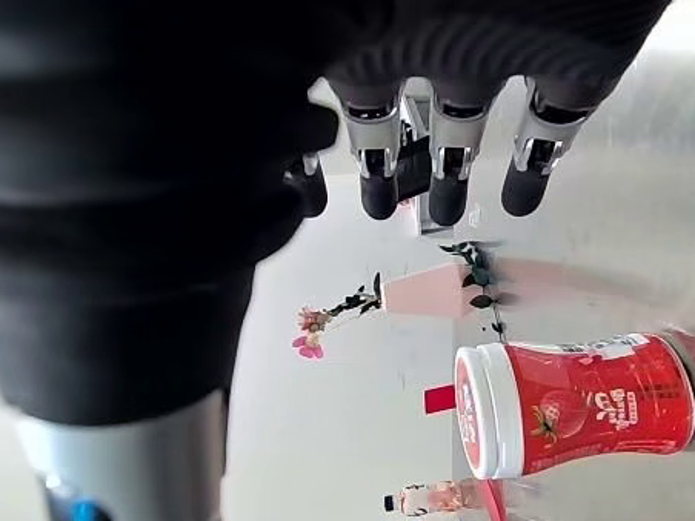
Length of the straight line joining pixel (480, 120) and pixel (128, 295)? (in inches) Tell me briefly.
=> Roughly 4.8 inches in a straight line.
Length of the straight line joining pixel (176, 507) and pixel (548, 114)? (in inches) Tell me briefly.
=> Roughly 4.8 inches in a straight line.
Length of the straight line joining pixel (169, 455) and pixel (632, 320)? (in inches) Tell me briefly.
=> Roughly 10.4 inches in a straight line.
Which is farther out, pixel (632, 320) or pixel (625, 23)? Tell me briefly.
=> Pixel (632, 320) sits farther back.
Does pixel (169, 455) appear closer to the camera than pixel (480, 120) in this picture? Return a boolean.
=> True
